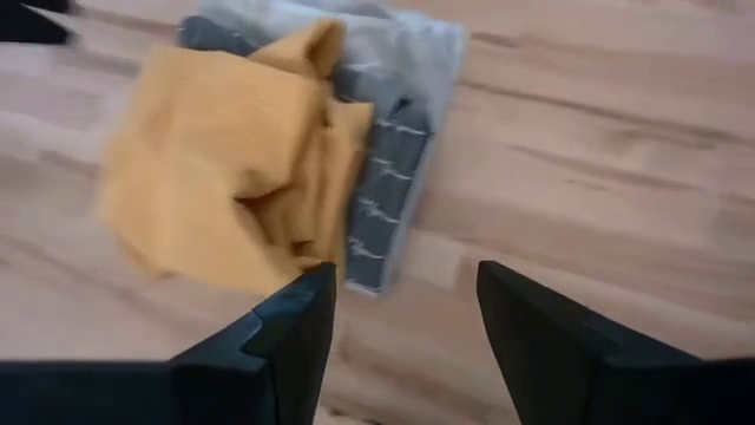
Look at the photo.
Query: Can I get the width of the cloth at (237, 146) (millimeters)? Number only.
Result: 168
